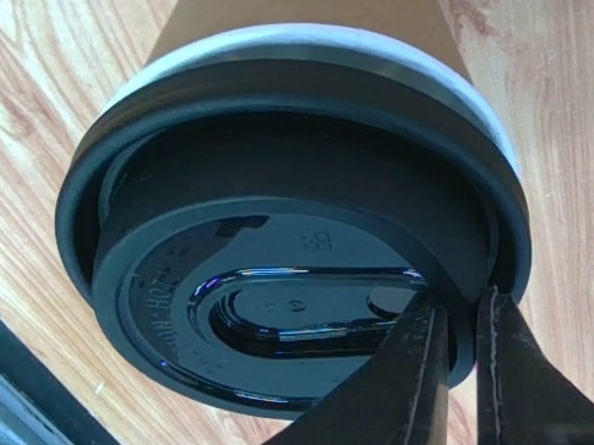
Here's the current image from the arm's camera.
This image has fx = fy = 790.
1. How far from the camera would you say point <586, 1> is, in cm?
roughly 23.0 centimetres
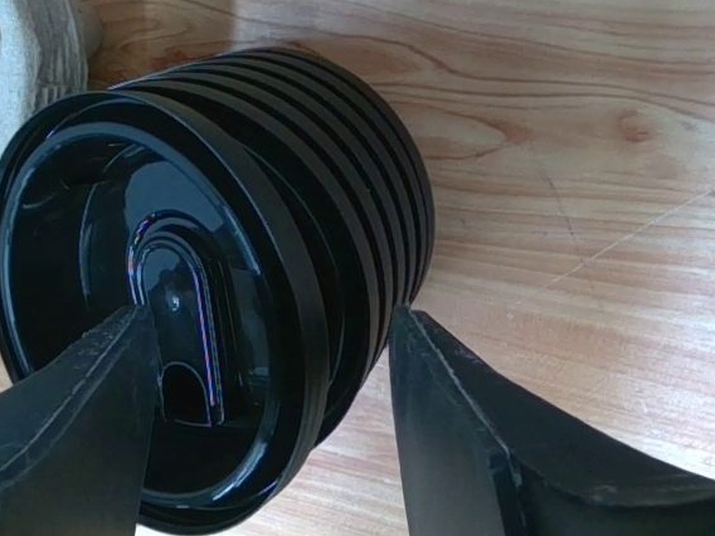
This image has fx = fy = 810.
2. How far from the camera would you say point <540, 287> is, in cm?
roughly 22.8 centimetres
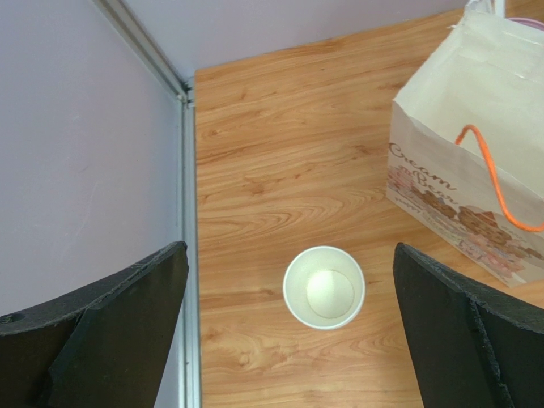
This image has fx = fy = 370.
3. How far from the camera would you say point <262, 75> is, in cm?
roughly 69.4 centimetres
